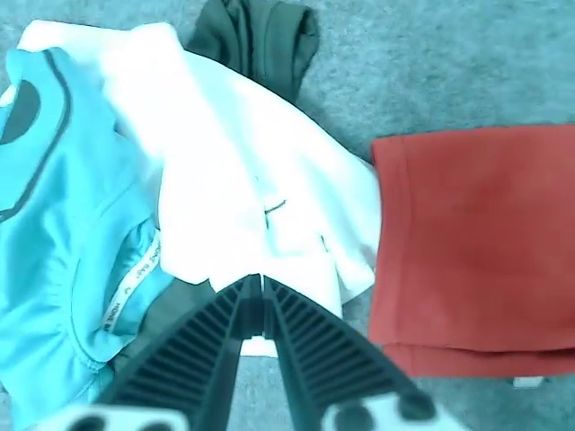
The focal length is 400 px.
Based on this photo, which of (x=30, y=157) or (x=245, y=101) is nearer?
(x=30, y=157)

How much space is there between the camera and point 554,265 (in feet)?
0.78

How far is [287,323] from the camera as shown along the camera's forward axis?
10.5 centimetres

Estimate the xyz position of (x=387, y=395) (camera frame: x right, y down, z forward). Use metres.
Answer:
(0.020, 0.036, 0.080)

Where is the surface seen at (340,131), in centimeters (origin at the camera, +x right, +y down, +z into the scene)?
(3.7, -5.6, 27.0)

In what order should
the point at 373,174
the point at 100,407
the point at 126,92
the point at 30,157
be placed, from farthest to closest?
the point at 373,174, the point at 126,92, the point at 30,157, the point at 100,407

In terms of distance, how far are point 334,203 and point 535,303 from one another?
0.421 feet

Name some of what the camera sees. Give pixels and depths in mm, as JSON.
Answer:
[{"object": "teal shirt", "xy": [64, 224], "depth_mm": 218}]

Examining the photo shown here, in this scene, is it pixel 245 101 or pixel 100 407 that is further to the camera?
pixel 245 101

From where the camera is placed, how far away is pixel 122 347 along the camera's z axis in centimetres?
25.6

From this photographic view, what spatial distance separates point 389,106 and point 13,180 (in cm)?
22.0

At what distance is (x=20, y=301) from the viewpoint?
23.0cm

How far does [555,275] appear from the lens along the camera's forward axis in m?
0.24

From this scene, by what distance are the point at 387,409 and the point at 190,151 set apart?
0.17m

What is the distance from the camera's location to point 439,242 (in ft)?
0.80

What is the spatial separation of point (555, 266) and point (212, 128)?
21.0 centimetres

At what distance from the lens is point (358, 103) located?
27.0 centimetres

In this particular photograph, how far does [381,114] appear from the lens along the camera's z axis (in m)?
0.27
